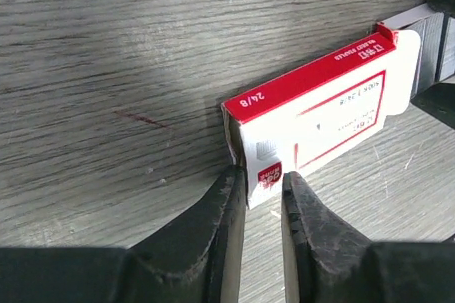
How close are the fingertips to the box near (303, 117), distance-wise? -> approx 1.0 in
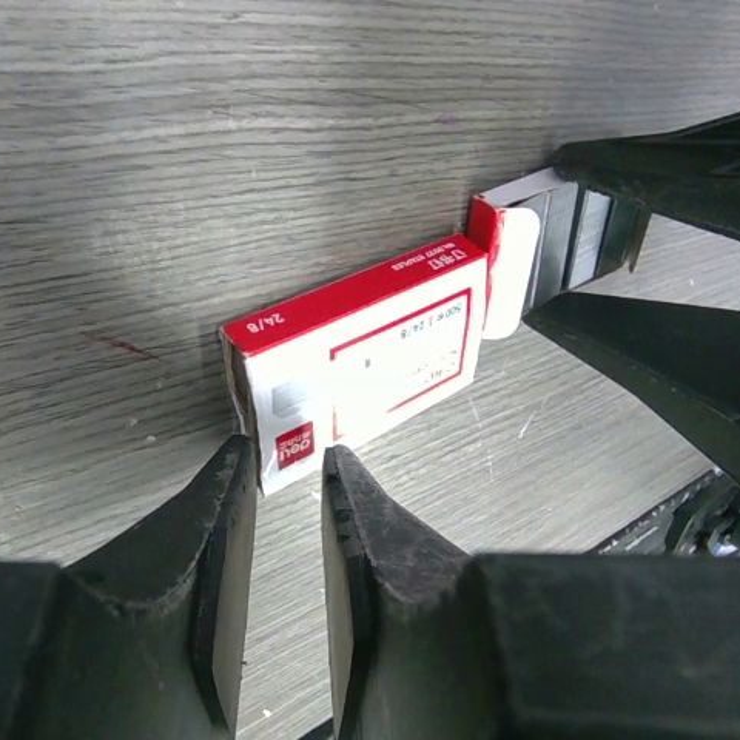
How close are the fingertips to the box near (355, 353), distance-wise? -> approx 1.1 in
